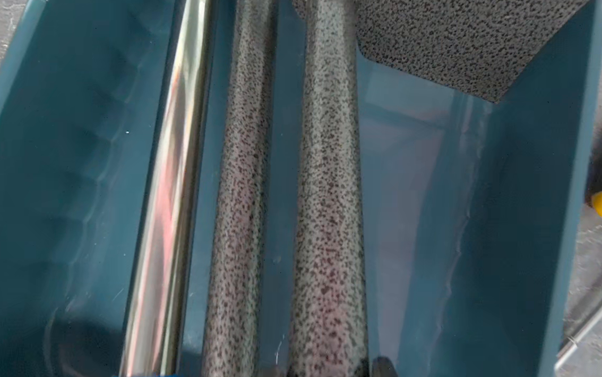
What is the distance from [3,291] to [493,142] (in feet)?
0.880

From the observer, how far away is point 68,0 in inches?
6.54

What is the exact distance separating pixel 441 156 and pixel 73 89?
207 mm

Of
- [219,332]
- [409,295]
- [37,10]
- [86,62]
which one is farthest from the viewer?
[409,295]

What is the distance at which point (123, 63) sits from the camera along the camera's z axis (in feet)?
0.685

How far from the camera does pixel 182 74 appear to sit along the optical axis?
0.574 ft

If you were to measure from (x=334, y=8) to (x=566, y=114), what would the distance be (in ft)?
0.409

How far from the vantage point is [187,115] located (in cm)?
16.8

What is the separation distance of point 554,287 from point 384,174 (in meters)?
0.107

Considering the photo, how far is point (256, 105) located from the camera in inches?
6.48

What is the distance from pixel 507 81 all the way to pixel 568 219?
0.078 m

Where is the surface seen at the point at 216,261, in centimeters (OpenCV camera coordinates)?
(-3.3, 2.7, 14.3)

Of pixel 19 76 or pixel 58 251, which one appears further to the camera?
pixel 58 251

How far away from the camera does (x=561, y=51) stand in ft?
0.597

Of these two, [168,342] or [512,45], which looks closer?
[168,342]

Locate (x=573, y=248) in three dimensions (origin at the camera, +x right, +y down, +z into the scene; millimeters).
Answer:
(121, 25, 150)

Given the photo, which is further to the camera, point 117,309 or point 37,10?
point 117,309

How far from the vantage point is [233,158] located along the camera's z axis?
0.156 meters

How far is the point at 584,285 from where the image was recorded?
226 millimetres

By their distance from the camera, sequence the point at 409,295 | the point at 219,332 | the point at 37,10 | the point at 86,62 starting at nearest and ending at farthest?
the point at 219,332 < the point at 37,10 < the point at 86,62 < the point at 409,295

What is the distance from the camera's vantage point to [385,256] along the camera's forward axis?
0.218 m

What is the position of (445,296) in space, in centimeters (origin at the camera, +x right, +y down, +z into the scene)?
(8.8, 6.1, 21.1)

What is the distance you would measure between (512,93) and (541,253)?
103mm
